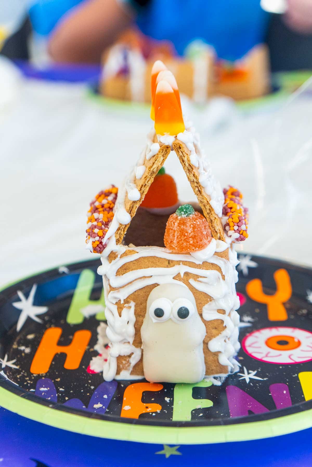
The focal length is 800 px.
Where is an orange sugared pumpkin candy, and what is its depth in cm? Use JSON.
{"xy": [186, 231], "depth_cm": 33.8}
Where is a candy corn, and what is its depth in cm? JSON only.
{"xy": [153, 83], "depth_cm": 35.6}
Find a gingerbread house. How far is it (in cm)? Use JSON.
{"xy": [168, 262], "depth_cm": 35.1}
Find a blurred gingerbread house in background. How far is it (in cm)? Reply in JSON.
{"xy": [185, 70], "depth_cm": 77.9}
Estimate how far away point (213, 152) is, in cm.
65.1
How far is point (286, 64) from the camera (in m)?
1.054
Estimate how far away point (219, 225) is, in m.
0.352
